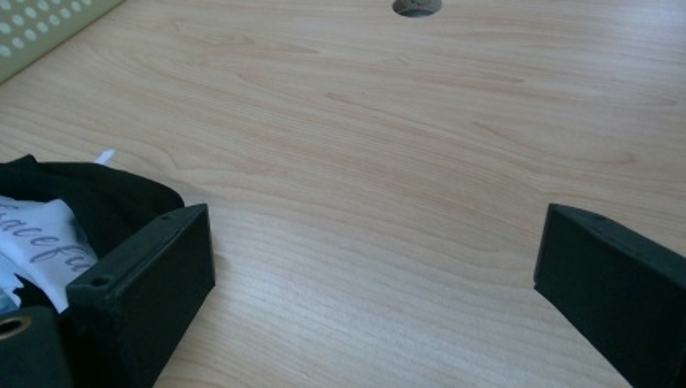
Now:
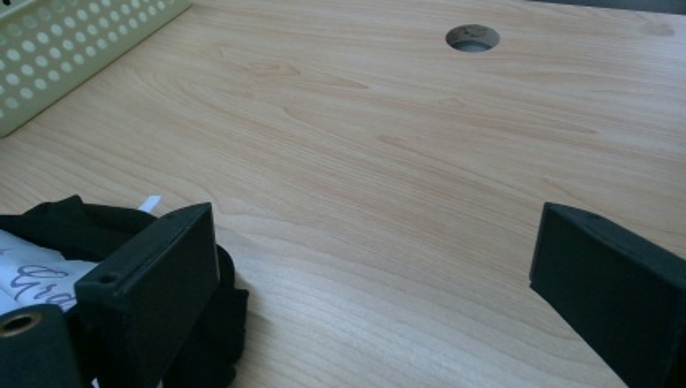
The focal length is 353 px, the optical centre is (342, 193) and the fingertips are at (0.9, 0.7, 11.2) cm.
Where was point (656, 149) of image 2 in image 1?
[573, 93]
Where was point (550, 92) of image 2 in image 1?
[485, 49]
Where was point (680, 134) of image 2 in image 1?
[595, 80]
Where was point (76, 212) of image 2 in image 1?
[30, 170]
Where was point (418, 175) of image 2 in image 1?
[362, 125]
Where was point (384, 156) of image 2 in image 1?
[331, 110]
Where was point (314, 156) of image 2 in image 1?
[266, 114]
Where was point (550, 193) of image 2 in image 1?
[480, 133]
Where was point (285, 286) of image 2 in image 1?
[239, 227]
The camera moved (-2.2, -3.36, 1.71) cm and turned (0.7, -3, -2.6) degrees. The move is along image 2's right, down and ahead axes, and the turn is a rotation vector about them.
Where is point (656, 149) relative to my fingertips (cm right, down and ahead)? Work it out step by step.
In image 1: (573, 93)
Lens distortion: small
Corrected for the turn = (573, 93) rotated by (-0.7, 3, 2.6) degrees = (604, 105)
Shift in x = 604 - 656 = -52 px
Pixels from centre = 604 - 342 = 262 px
Depth = (focal length * move right - pixels from centre * move ahead) / shift = (353 * (-2.2) - 262 * 1.71) / (-52) = (-776.6 - 448.02) / (-52) = -1224.62 / (-52) = 23.6 cm
Right of the camera: about 21.2 cm
Down from the camera: about -3.0 cm
From the fingertips = (right, down, depth) - fingertips = (21.2, -3.0, 23.6) - (0.9, 0.7, 11.2) = (20.3, -3.7, 12.4) cm
Between the fingers? no
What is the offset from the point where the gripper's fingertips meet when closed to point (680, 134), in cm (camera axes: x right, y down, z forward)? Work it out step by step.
In image 1: (595, 80)
Lens distortion: small
Corrected for the turn = (595, 80) rotated by (-0.7, 3, 2.6) degrees = (628, 93)
Shift in x = 628 - 680 = -52 px
Pixels from centre = 628 - 342 = 286 px
Depth = (focal length * move right - pixels from centre * move ahead) / shift = (353 * (-2.2) - 286 * 1.71) / (-52) = (-776.6 - 489.06) / (-52) = -1265.66 / (-52) = 24.3 cm
Right of the camera: about 23.5 cm
Down from the camera: about -4.1 cm
From the fingertips = (right, down, depth) - fingertips = (23.5, -4.1, 24.3) - (0.9, 0.7, 11.2) = (22.6, -4.8, 13.1) cm
Between the fingers? no
